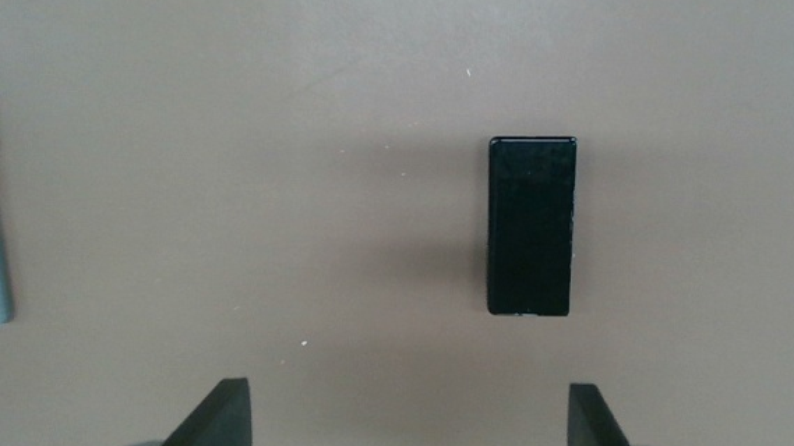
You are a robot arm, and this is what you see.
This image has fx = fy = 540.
Operator check: the phone located at (532,167) left or right of TCP?

right

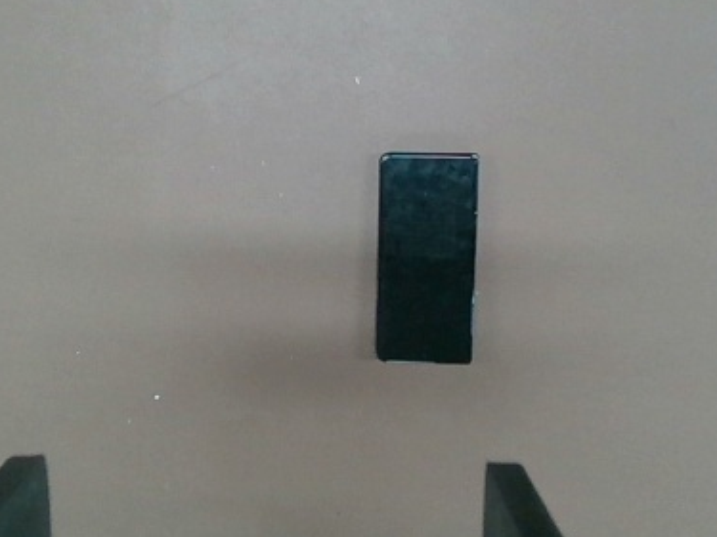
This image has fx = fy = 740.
Operator check: the phone located at (429,188) left or right of TCP?

right

